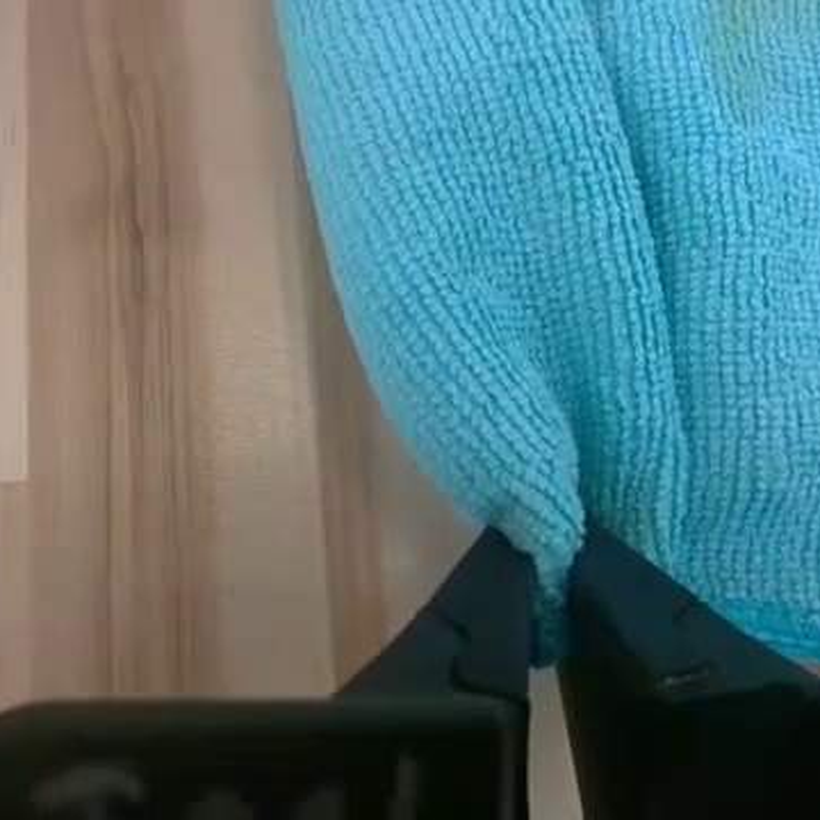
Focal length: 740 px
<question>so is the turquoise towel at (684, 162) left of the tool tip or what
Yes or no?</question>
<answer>no</answer>
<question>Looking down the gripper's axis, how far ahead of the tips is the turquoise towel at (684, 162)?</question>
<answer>3.7 centimetres</answer>
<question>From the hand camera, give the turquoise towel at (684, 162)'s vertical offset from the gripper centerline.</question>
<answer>up 5.2 centimetres</answer>
